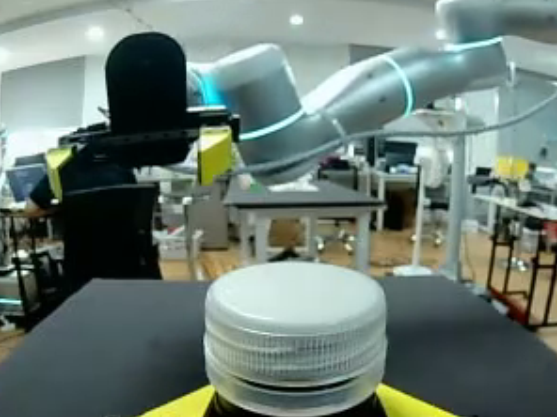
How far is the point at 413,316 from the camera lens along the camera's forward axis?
1.708ft

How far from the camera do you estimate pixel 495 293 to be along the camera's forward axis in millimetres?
2727

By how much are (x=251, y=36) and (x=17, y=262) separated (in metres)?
3.141

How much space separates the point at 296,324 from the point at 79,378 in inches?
14.97

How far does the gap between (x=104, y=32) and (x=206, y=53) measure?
3.669ft

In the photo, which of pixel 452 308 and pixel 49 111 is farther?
pixel 49 111

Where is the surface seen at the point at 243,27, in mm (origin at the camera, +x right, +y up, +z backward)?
(-347, 1807, -3666)

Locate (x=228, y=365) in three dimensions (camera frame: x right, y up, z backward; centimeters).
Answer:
(-1.1, -3.4, -8.1)

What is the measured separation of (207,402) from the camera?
3.70 inches

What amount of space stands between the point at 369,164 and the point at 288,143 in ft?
12.556

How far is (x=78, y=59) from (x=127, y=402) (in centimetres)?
467.0

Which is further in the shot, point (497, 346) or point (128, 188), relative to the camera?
point (128, 188)

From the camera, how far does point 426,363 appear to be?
393 mm

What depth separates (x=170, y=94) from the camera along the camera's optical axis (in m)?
0.296

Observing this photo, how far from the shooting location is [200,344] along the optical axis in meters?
0.449

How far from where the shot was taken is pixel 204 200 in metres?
3.240

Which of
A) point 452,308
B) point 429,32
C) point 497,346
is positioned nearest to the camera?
point 497,346

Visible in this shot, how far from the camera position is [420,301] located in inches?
22.47

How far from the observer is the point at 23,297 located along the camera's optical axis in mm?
1905

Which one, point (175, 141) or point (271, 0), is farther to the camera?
point (271, 0)

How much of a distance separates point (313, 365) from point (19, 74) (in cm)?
527.0

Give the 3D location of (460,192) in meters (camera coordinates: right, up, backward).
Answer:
(1.382, 0.135, -2.826)

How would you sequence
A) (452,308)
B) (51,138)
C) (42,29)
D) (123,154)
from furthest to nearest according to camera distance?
1. (51,138)
2. (42,29)
3. (452,308)
4. (123,154)
